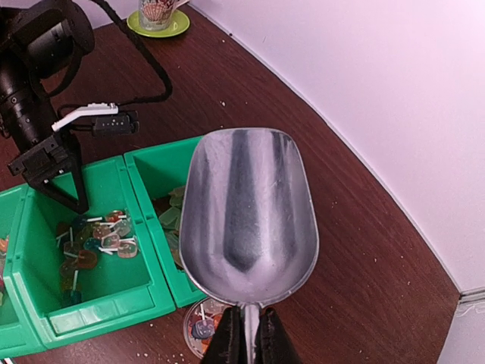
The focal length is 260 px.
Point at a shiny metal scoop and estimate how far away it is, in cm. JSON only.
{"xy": [250, 233], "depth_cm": 11.1}
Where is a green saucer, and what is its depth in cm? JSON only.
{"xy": [180, 22], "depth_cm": 53.2}
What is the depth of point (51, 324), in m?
0.14
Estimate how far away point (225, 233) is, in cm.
11.0
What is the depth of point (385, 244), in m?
0.46
